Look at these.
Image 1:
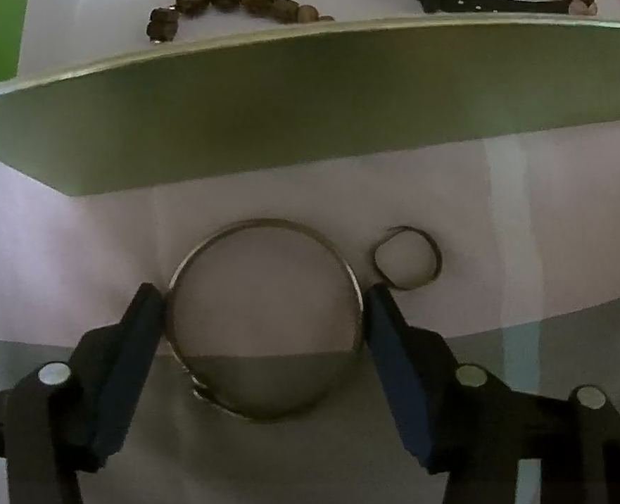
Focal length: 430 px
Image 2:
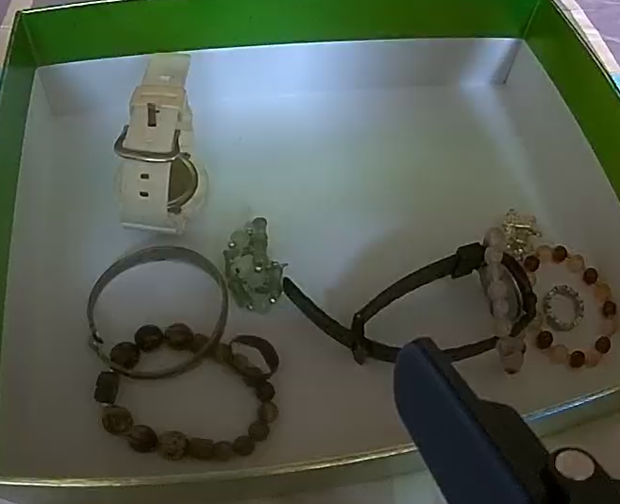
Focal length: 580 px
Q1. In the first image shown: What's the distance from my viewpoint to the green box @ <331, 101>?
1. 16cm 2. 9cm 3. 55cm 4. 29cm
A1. 2.

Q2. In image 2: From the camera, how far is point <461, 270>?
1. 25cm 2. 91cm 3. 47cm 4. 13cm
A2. 1.

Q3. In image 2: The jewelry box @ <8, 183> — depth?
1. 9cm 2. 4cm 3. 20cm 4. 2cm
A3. 3.

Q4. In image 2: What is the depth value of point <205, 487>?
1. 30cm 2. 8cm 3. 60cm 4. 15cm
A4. 4.

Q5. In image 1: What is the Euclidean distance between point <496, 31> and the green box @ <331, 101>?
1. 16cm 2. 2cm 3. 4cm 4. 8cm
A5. 3.

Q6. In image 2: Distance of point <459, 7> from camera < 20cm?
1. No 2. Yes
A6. 1.

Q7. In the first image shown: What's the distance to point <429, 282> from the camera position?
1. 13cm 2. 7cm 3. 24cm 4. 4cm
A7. 1.

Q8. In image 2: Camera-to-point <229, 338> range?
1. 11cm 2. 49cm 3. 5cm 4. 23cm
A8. 4.

